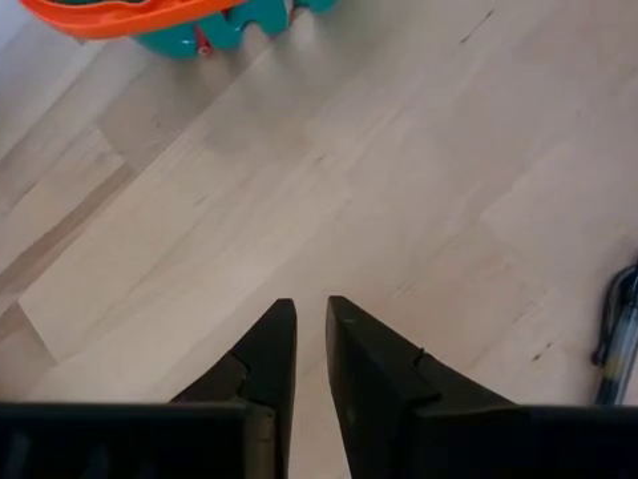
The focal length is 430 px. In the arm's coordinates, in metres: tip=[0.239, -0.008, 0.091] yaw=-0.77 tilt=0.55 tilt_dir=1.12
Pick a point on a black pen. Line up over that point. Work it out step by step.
Black pen: pixel (633, 288)
Spot straight below the gripper: (322, 319)
Gap right in the image ≈ 0.128 m
Gap up in the image ≈ 0.011 m
Image right, in the arm's axes = (cos(yaw), sin(yaw)) = (cos(-0.77), sin(-0.77)) = (0.718, -0.696)
Image up, in the arm's axes = (-sin(yaw), cos(yaw)) = (0.696, 0.718)
Move = gap right × image right + gap up × image up = 0.128 × (0.718, -0.696) + 0.011 × (0.696, 0.718) = (0.100, -0.081) m
Target = tip + move = (0.239, -0.008) + (0.100, -0.081) = (0.339, -0.089) m
Length of the move = √(0.100² + (-0.081)²) = 0.129 m
Already lined up (within 0.02 m)? 0.129 ≥ 0.02, so no
